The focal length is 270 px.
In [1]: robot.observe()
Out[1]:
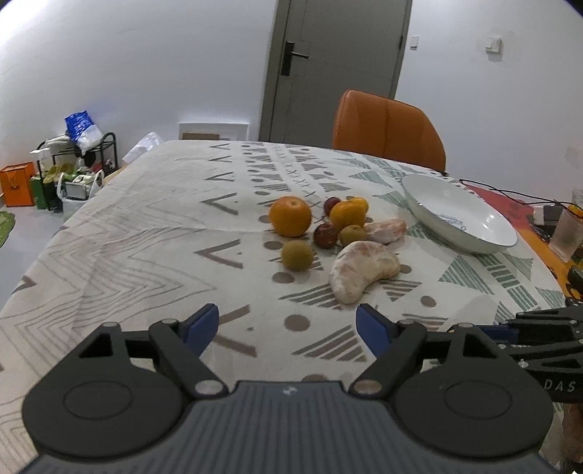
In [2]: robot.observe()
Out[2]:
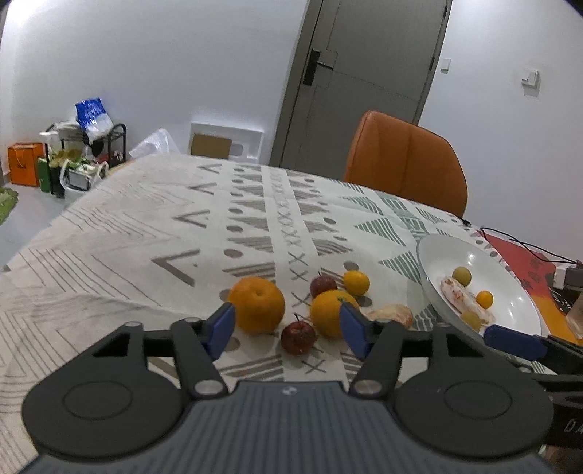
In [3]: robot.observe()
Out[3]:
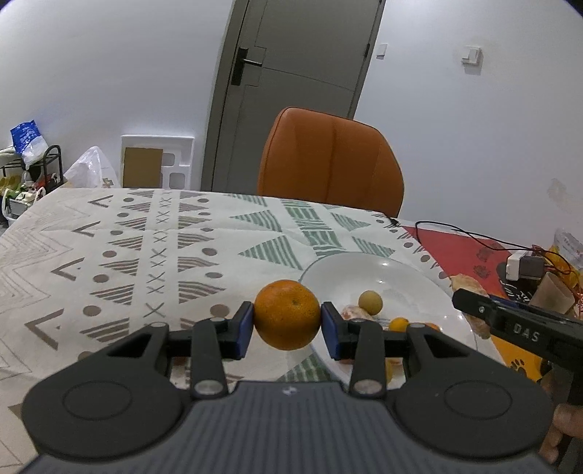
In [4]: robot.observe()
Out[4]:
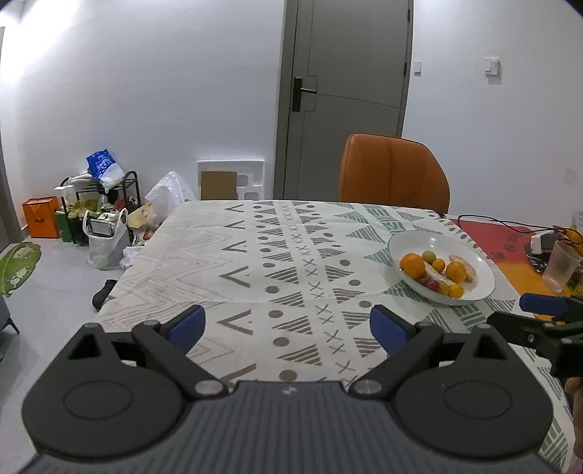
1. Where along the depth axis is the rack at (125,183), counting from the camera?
1600 mm.
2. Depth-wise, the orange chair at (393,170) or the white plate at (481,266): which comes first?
The white plate.
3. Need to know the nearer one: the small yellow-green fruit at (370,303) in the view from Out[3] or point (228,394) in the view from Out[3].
Point (228,394) in the view from Out[3].
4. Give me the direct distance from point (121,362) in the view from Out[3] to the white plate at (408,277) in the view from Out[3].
322 mm.
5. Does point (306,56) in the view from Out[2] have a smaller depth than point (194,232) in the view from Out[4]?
No.
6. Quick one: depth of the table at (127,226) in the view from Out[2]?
254 mm.
